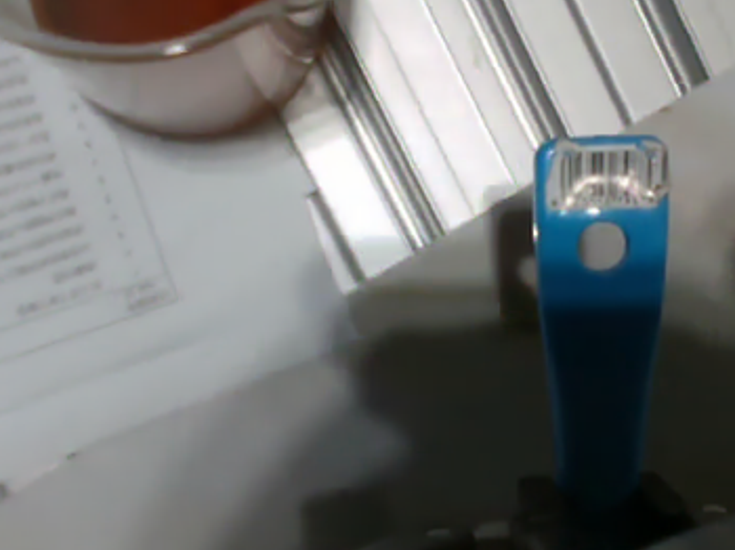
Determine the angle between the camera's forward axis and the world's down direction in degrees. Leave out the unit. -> 3
